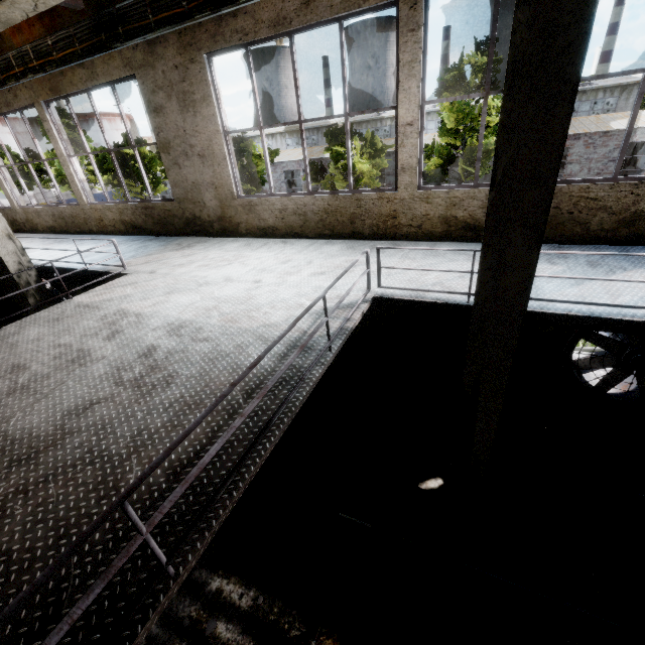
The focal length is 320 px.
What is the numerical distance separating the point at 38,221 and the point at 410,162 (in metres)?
12.9

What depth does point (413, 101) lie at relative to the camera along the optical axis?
5.18 m

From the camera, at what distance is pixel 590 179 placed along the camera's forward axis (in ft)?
15.8

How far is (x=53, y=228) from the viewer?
1116cm

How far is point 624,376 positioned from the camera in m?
5.89

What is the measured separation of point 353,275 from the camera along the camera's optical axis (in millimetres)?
5074

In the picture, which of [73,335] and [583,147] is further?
[583,147]

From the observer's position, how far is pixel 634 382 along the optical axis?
6.40m

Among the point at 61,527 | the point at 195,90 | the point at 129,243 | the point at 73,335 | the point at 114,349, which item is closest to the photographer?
the point at 61,527

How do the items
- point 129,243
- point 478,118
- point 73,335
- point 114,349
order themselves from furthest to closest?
1. point 478,118
2. point 129,243
3. point 73,335
4. point 114,349

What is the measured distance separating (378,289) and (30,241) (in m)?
12.3

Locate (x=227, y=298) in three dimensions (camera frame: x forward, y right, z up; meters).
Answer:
(4.80, -1.42, 0.35)

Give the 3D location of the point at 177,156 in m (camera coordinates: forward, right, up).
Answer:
(7.58, -3.40, 3.90)

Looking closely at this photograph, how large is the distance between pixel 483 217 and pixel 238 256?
4.66 meters

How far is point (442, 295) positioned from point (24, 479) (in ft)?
14.4

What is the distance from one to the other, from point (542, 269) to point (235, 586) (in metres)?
6.67

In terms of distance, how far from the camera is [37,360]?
12.5 feet

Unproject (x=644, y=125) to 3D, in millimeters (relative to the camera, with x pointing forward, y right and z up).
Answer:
(18891, 18861, 11541)

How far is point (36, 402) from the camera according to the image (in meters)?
3.11

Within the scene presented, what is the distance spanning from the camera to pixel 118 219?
9531 millimetres

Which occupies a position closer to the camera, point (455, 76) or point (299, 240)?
point (299, 240)

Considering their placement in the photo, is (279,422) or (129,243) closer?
(279,422)

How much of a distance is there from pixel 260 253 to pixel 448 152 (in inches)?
660
